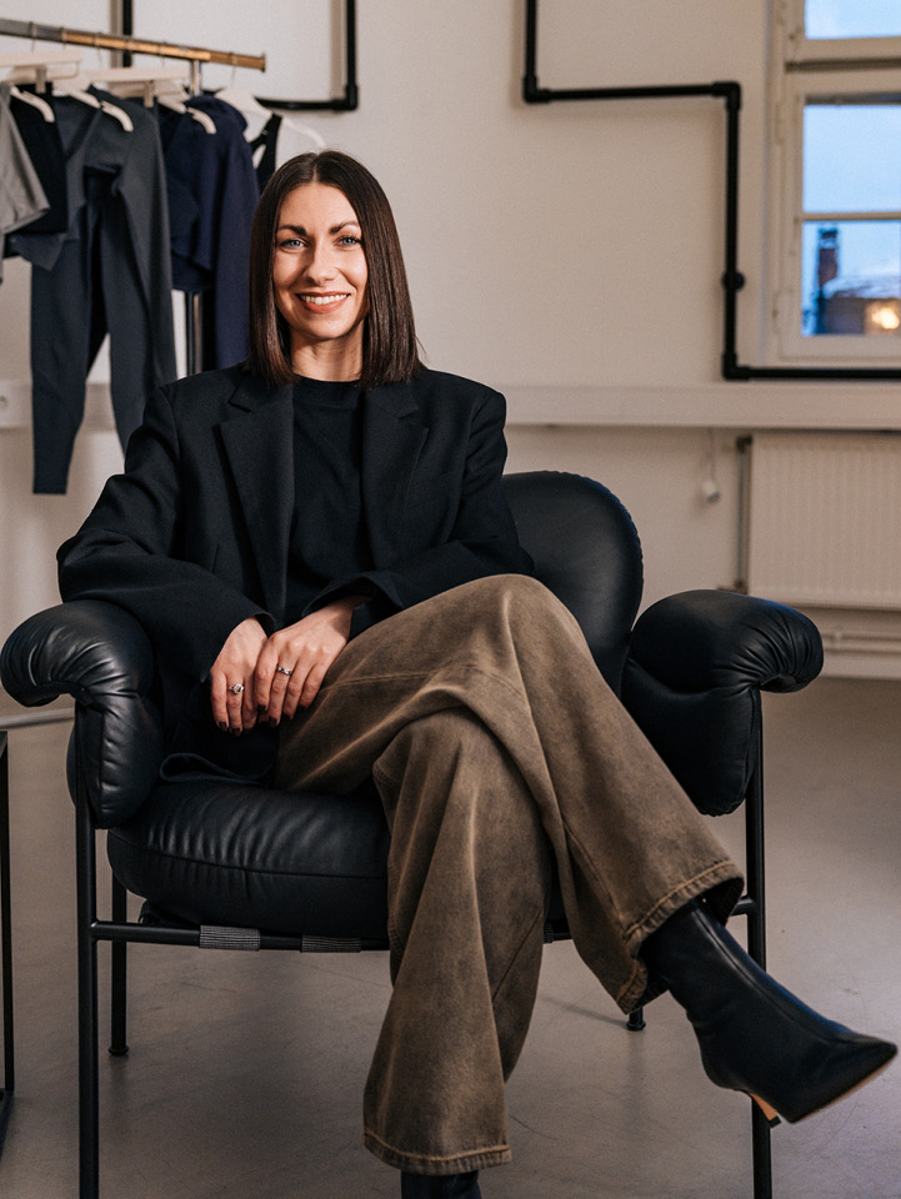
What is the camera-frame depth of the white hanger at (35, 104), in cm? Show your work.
Opposite edges: (10, 87), (54, 119)
Real size parallel to the image plane ≈ 13.4 cm
Apparent size = √((54 − 10)² + (119 − 87)²) = 54 px
Focal length ≈ 1300 px
Distance from the camera = focal length × real size / apparent size = 1300 × 13.4 / 54 = 322.6 cm
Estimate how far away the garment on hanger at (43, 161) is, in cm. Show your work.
Opposite edges: (33, 93), (42, 235)
Real size parallel to the image plane ≈ 35.0 cm
Apparent size = √((42 − 33)² + (235 − 93)²) = 142 px
Distance from the camera = focal length × real size / apparent size = 1300 × 35.0 / 142 = 320.4 cm
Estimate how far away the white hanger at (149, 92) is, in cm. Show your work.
Opposite edges: (92, 81), (216, 131)
Real size parallel to the image plane ≈ 34.4 cm
Apparent size = √((216 − 92)² + (131 − 81)²) = 134 px
Distance from the camera = focal length × real size / apparent size = 1300 × 34.4 / 134 = 333.7 cm
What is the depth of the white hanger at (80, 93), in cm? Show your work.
Opposite edges: (53, 83), (132, 122)
Real size parallel to the image plane ≈ 22.2 cm
Apparent size = √((132 − 53)² + (122 − 83)²) = 88 px
Distance from the camera = focal length × real size / apparent size = 1300 × 22.2 / 88 = 328.0 cm
